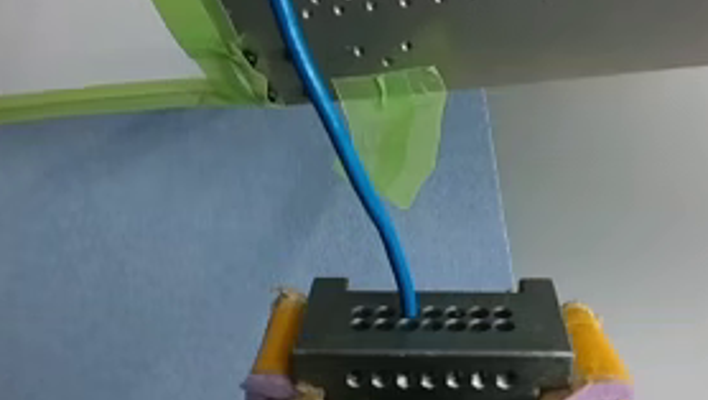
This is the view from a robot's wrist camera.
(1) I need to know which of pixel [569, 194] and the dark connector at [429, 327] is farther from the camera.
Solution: pixel [569, 194]
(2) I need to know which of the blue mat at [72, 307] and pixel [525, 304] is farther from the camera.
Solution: blue mat at [72, 307]
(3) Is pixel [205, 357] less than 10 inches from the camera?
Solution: no
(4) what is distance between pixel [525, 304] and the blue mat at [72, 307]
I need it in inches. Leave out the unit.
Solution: 27.2
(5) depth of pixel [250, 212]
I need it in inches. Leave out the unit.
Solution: 27.0
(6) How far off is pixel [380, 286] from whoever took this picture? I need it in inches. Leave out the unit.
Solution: 27.7
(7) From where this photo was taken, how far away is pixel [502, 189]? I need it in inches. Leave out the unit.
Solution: 26.4
